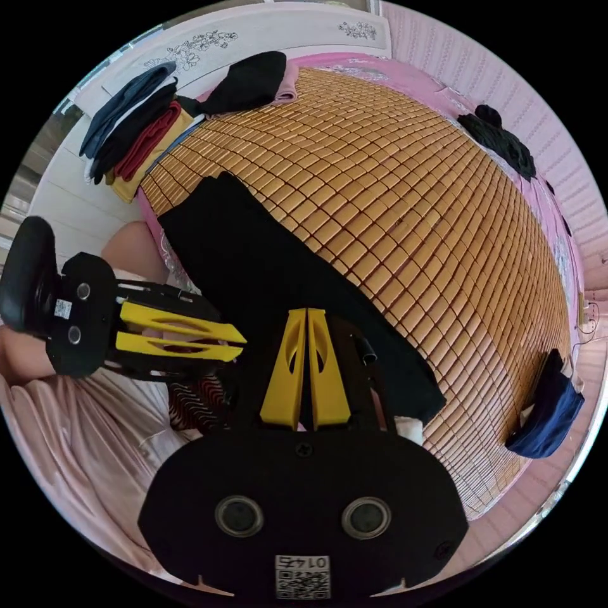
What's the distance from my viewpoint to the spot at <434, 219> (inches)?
8.5 in
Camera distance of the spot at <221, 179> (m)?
0.243 m
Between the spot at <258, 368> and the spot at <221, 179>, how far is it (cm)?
32.9 cm
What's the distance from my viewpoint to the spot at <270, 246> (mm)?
227 mm
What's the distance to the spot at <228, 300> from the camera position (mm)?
226 mm
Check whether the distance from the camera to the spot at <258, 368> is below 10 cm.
yes
